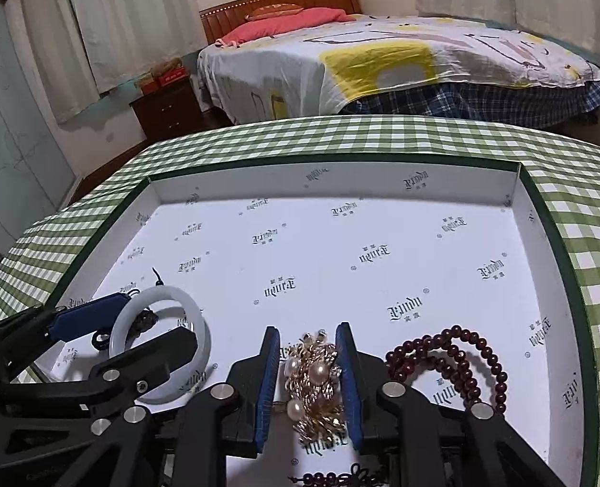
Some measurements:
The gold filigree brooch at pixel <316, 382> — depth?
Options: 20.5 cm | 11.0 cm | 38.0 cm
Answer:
11.0 cm
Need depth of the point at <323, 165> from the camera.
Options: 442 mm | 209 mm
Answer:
209 mm
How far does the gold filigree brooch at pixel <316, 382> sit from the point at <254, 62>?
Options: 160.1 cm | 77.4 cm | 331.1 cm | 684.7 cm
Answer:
77.4 cm
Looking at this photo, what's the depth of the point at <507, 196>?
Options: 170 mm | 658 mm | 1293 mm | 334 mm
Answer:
170 mm
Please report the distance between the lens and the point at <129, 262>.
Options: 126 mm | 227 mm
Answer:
227 mm
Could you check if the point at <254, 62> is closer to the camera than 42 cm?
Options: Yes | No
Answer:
No
